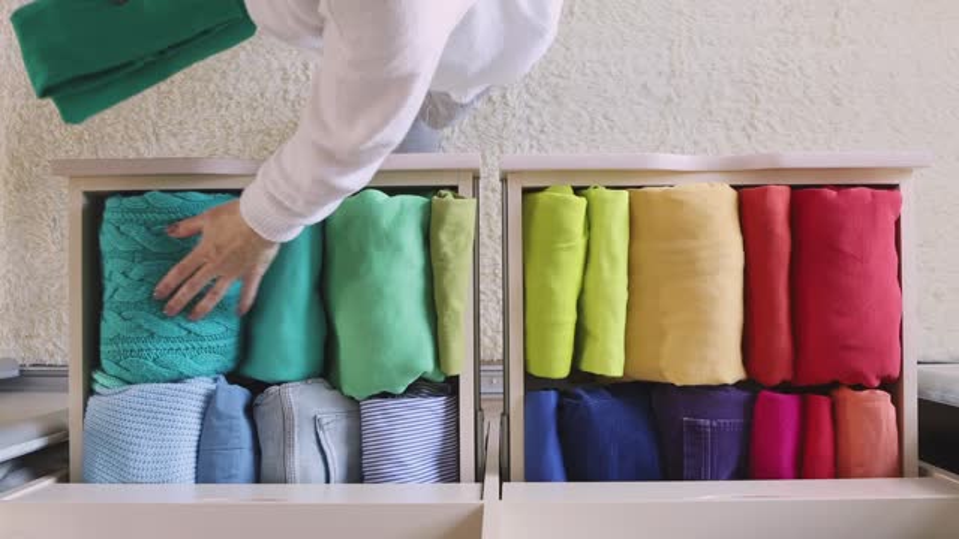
From the image, estimate how long the white wooden shelf edge at (714,160) really is. In m, please. A rough figure will do. Tell me briefly. I'd say 0.6 m.
length the yellow folded shirt at (685,286) please
In m, please. A rough figure will do. Tell me briefly. I'd say 0.3 m.
how long is the rolled up clothing at (381,294) actually, not in the image
In m, please. A rough figure will do. Tell me briefly. About 0.3 m, I think.
Check whether the width of the light blue folded towel at (146,433) is under 0.1 m. (Y/N) N
